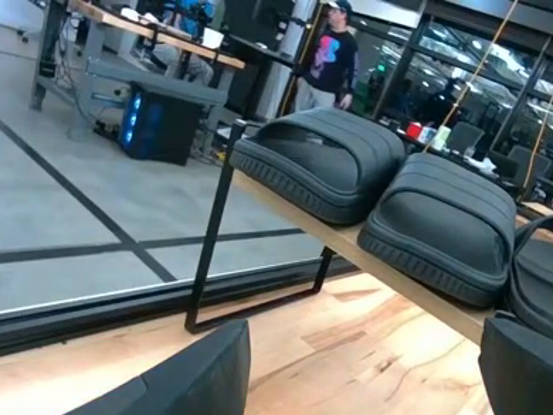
Which way to the slides @ (437, 218) from the tool tip, left or right?
right
Robot, how far forward along the gripper's axis is the slides @ (437, 218) from your fingertips?
0.165 m
